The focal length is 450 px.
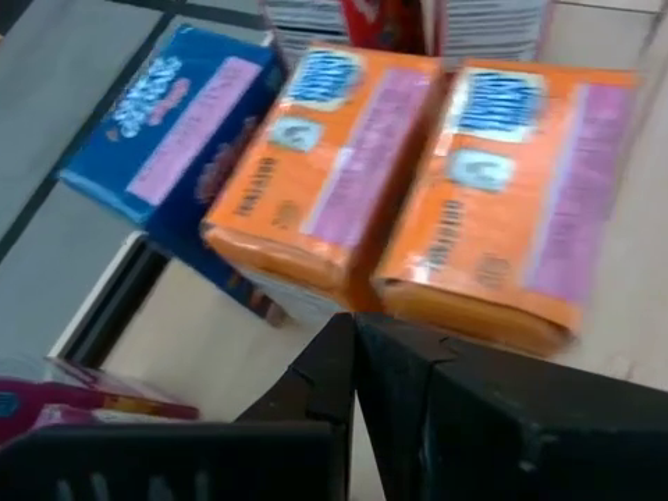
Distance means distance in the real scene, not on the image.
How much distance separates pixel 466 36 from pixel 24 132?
1946 mm

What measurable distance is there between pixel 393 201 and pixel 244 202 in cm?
4.2

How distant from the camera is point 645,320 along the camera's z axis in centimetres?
24.3

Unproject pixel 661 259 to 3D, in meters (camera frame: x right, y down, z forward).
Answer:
(0.178, 0.005, 0.253)

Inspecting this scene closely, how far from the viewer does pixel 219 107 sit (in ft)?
0.479

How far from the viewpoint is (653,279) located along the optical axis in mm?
250

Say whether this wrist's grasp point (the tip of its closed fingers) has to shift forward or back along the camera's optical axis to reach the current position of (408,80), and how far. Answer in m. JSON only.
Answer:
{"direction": "forward", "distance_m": 0.024}

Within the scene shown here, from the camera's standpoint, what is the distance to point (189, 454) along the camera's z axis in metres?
0.035

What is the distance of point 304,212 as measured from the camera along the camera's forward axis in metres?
0.124

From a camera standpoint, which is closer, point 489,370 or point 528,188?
point 489,370

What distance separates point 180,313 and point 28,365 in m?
0.142

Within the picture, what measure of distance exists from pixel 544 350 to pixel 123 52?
78.14 inches

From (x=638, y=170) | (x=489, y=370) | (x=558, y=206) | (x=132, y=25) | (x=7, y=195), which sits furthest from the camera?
(x=132, y=25)

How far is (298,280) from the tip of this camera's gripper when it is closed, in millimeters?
26

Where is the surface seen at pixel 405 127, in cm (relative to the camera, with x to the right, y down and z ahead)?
(2.0, -3.5, 12.8)

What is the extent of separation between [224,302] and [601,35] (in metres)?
0.294

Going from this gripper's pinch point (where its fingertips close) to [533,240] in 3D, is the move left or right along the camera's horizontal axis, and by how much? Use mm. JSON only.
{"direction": "right", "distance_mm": 43}

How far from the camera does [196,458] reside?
0.115 ft

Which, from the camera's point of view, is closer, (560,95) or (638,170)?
(560,95)

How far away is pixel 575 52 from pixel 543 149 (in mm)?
230

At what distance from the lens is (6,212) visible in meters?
1.500

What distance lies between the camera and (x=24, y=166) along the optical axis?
1.572 metres

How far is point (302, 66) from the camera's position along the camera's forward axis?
0.141m

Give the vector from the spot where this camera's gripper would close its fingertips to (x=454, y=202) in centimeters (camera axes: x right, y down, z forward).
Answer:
(2.6, -3.2, 0.6)

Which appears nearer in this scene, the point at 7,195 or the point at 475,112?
the point at 475,112

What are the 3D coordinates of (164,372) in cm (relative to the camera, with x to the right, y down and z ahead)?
(-10.5, 7.5, 27.2)

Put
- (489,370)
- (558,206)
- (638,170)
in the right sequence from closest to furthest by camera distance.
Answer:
(489,370) → (558,206) → (638,170)
